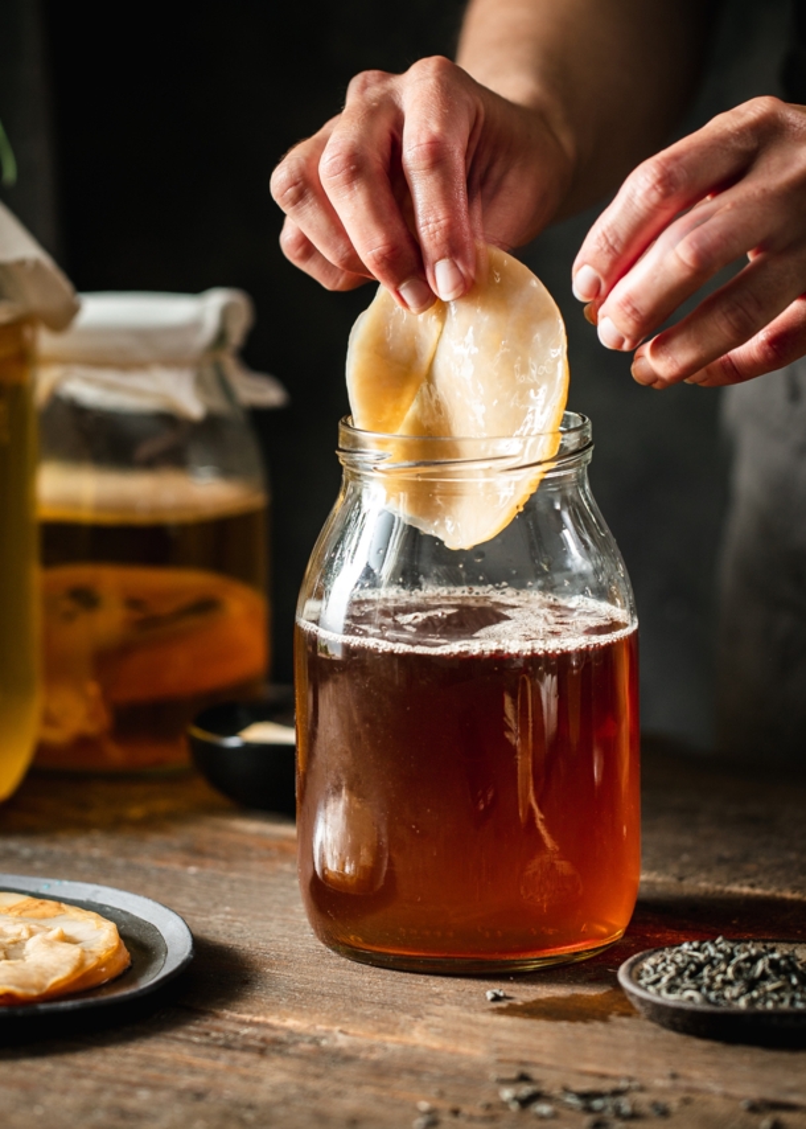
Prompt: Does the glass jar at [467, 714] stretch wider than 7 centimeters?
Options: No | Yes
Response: Yes

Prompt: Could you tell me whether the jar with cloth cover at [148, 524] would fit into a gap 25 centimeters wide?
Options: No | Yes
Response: Yes

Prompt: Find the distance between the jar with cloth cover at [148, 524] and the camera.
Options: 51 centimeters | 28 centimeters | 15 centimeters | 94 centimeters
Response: 94 centimeters

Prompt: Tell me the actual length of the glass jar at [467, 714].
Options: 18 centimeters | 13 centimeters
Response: 18 centimeters

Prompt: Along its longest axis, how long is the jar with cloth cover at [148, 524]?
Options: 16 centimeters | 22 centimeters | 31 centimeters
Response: 22 centimeters

